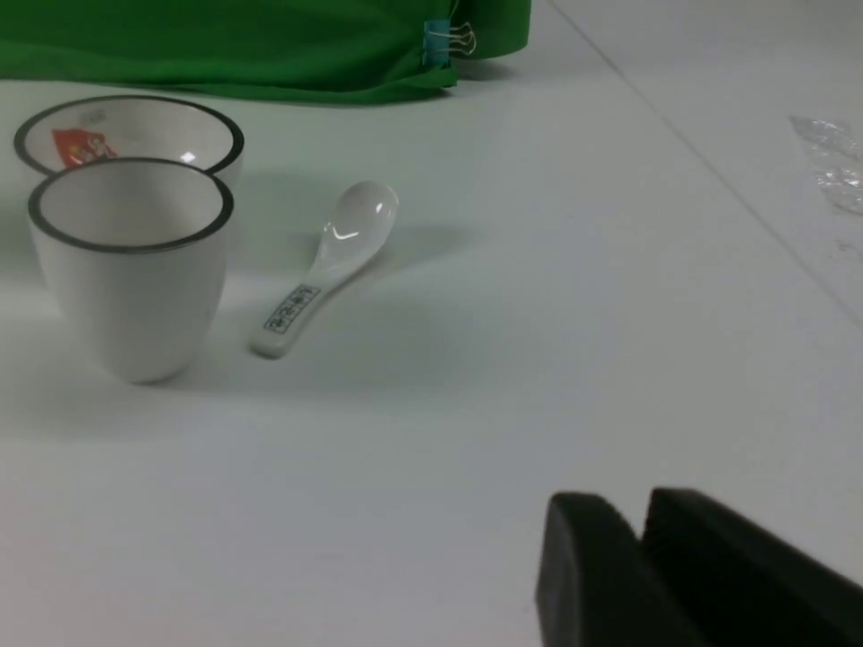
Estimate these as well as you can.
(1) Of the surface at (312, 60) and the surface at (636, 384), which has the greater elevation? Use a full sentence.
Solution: Of the surface at (312, 60) and the surface at (636, 384), the surface at (312, 60) is higher.
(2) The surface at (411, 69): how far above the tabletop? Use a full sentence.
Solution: Measured up from the tabletop, the surface at (411, 69) is at 2.0 cm.
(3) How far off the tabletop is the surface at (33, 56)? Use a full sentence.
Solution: The surface at (33, 56) is 1.9 cm above the tabletop.
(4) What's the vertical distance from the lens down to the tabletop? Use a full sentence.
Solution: The camera is 23.2 cm above the tabletop.
